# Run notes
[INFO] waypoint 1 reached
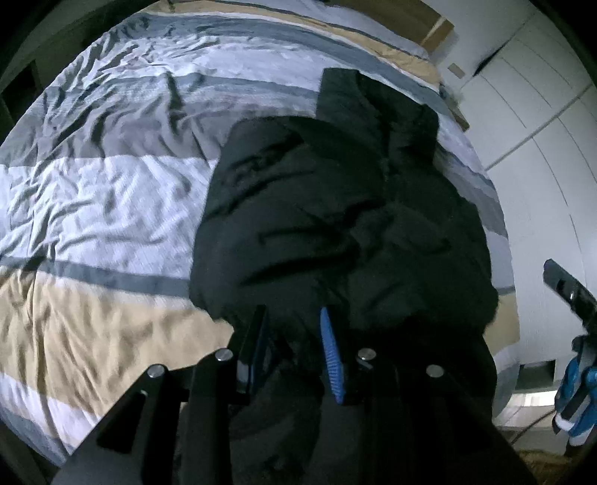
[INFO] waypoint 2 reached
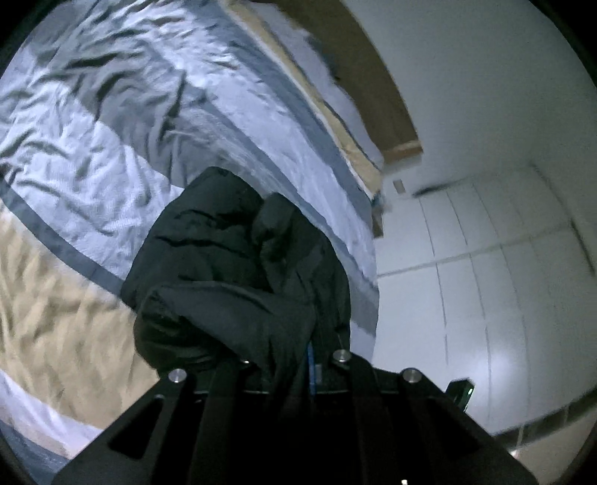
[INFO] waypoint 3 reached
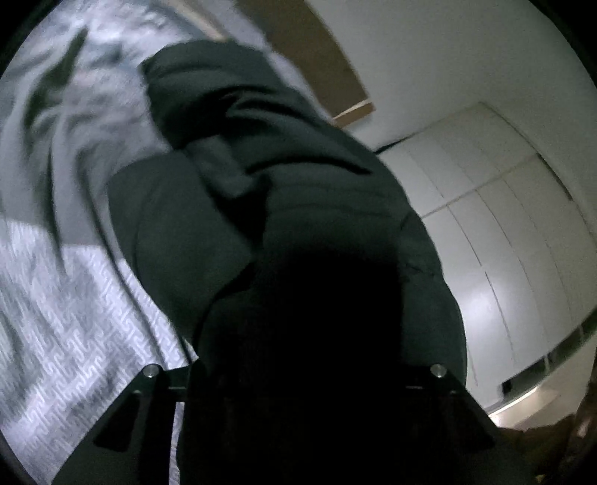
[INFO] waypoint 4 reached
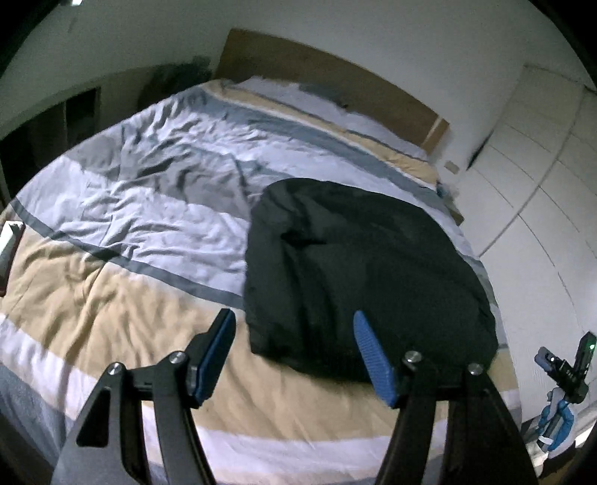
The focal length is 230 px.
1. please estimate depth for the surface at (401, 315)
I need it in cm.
about 25.5 centimeters
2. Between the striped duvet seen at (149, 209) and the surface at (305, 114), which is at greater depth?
the surface at (305, 114)
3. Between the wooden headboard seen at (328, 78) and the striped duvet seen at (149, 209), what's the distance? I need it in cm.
about 161.9 centimeters
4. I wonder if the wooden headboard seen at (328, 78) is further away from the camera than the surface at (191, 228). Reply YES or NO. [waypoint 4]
YES
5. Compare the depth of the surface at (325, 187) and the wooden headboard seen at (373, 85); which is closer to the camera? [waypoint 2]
the surface at (325, 187)
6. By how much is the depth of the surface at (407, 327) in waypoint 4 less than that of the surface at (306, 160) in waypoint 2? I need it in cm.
53.1 centimeters
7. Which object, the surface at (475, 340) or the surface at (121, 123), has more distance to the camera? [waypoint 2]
the surface at (475, 340)
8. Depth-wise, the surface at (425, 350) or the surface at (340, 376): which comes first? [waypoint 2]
the surface at (340, 376)
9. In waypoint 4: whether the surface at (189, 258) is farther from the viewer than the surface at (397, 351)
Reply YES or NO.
YES
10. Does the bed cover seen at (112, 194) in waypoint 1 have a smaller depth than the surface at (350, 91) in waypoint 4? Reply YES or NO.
YES
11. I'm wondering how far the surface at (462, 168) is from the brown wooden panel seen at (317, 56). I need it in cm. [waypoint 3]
about 134.7 centimeters
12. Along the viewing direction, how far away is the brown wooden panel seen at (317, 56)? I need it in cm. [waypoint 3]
about 105.2 centimeters
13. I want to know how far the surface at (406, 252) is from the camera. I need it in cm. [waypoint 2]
about 179.5 centimeters
